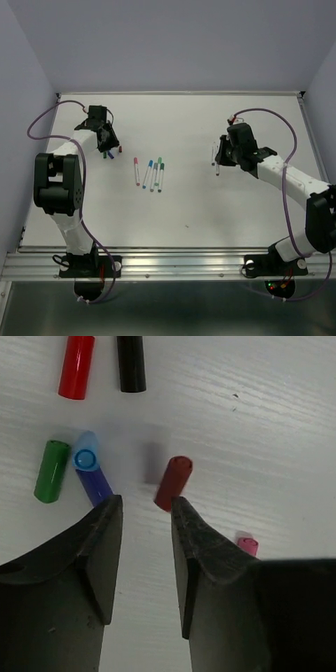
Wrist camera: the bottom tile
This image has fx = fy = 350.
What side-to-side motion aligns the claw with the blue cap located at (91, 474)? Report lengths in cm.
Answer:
2.9 cm left
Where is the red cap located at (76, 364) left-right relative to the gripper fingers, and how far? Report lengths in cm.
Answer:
3.2 cm left
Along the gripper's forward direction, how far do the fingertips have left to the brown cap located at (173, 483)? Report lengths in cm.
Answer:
2.8 cm
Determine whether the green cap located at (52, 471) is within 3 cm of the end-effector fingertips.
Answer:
no
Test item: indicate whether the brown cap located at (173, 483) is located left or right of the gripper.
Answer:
right
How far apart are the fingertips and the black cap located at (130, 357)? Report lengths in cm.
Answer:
6.8 cm
